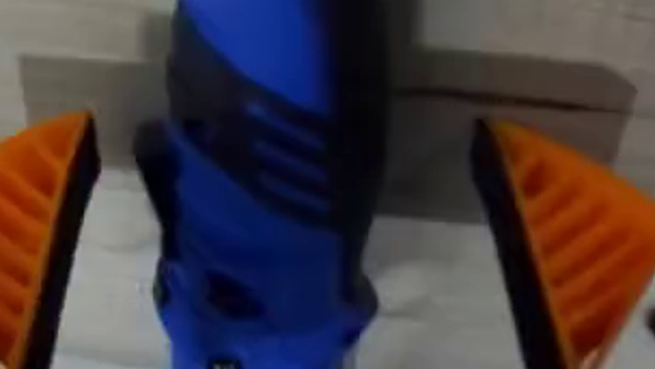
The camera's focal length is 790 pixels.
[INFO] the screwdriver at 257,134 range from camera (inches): 7.3
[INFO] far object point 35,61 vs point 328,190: point 35,61
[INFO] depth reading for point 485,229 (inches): 8.8
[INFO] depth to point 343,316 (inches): 8.1
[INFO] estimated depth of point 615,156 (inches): 8.2
